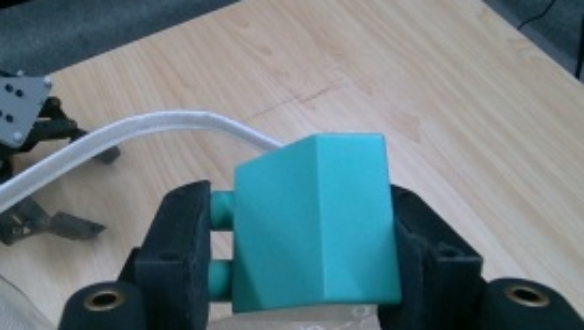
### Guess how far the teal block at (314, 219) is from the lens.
about 0.086 meters

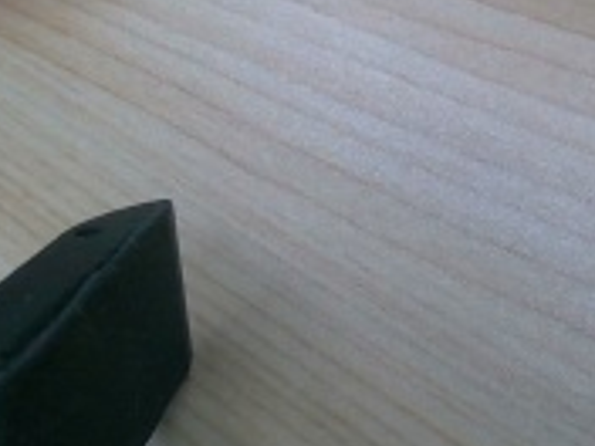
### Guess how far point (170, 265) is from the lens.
about 0.084 meters

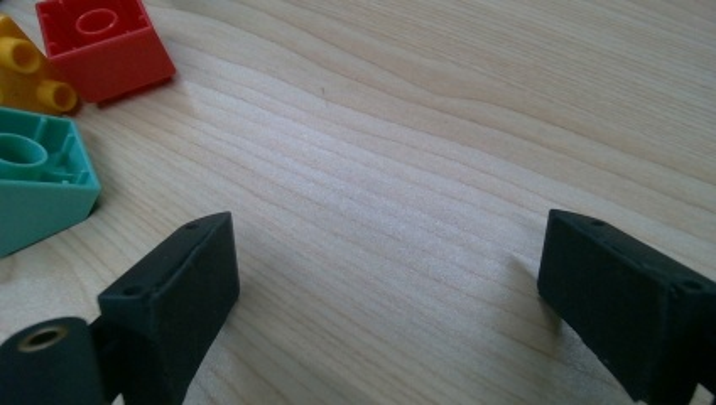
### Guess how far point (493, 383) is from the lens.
about 0.088 meters

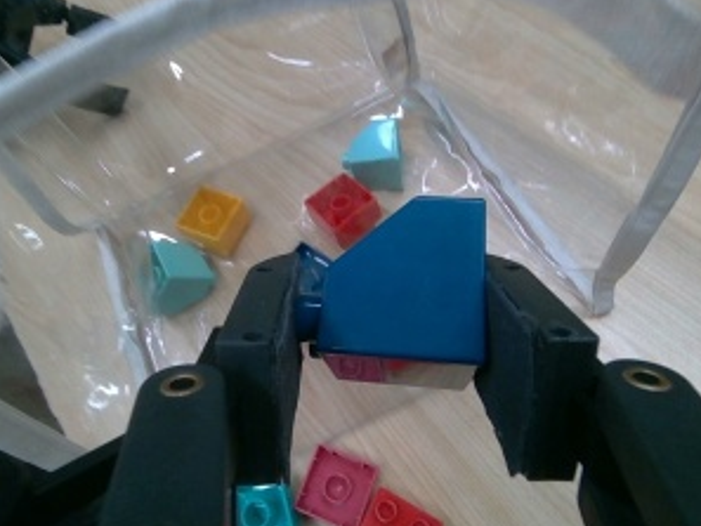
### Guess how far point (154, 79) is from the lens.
about 0.403 meters

